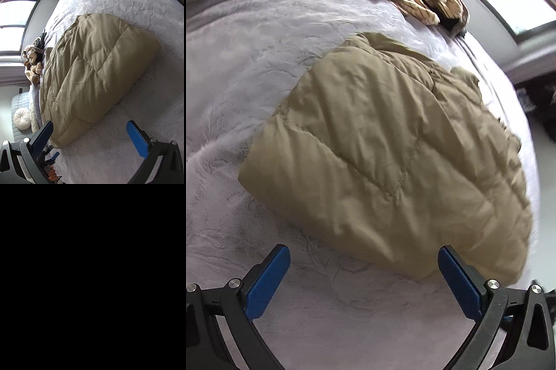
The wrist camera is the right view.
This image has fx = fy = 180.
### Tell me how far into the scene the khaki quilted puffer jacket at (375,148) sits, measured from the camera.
Its depth is about 13.6 cm.

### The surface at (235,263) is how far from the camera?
Approximately 10.6 cm.

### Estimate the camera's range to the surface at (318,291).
Roughly 13.8 cm.

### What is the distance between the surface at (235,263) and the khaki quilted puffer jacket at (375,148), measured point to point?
approx 15.4 cm

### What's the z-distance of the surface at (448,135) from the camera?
Approximately 15.2 cm.

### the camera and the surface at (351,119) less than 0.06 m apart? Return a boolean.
False

